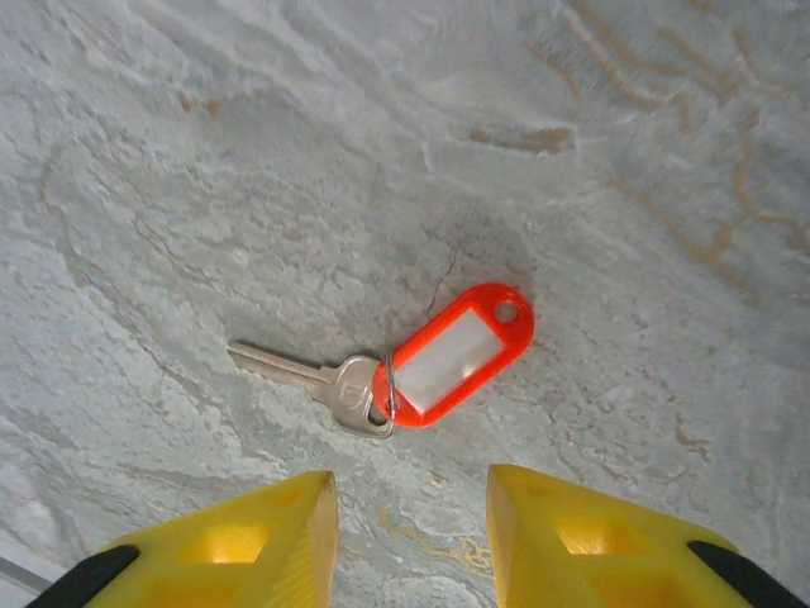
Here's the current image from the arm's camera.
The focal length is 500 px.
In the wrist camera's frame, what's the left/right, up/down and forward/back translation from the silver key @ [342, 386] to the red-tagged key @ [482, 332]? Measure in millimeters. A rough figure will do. right by 38 millimetres, up by 16 millimetres, back by 11 millimetres
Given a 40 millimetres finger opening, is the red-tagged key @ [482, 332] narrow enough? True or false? true
